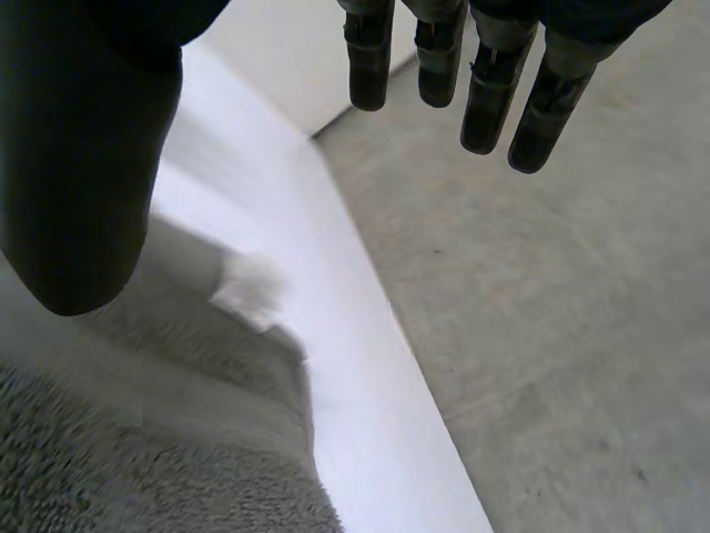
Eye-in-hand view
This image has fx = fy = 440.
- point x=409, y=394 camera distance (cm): 51.4
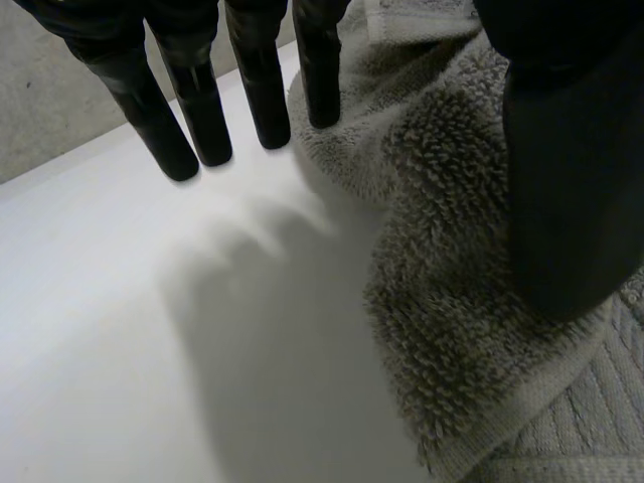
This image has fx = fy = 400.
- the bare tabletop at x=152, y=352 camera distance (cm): 31.3
